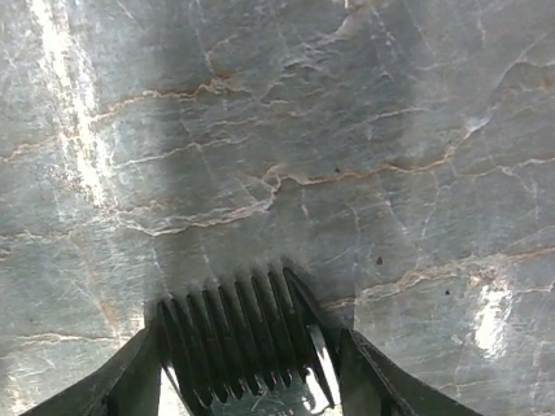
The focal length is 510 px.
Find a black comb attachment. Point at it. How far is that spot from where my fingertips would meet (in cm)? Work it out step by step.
Where the fingertips would meet: pixel (253, 341), depth ≈ 14.9 cm
Black comb attachment: pixel (245, 353), depth ≈ 14.5 cm
Ahead = object depth - fingertip depth = 14.5 - 14.9 = -0.4 cm
Right of the fingertips ≈ -0.2 cm
Down from the fingertips ≈ 0.3 cm
Straight-line distance = sqrt(ahead^2 + right^2 + down^2) = sqrt((-0.4)^2 + (-0.2)^2 + 0.3^2) = 0.5 cm
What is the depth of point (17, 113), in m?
0.112
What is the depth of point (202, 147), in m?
0.118
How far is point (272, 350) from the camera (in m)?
0.145
